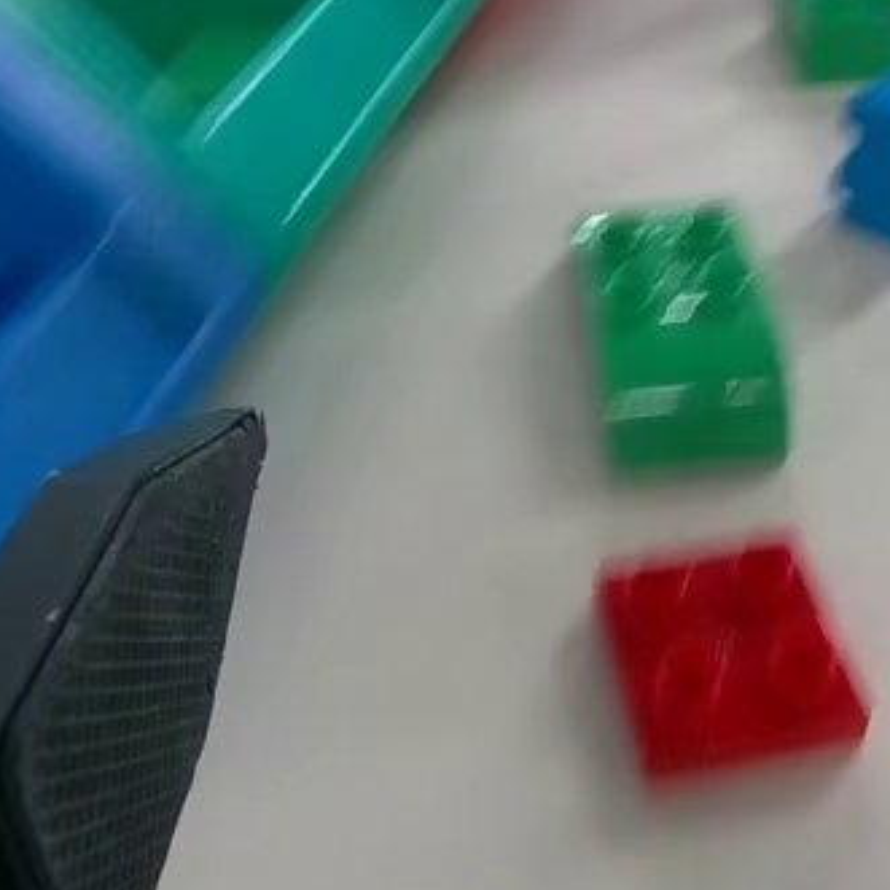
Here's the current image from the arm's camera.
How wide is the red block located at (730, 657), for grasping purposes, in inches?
1.2 inches
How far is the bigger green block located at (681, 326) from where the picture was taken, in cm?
19.1 centimeters
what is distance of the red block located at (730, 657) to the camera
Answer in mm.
151 millimeters
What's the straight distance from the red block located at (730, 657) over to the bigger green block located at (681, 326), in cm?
6.4 centimeters
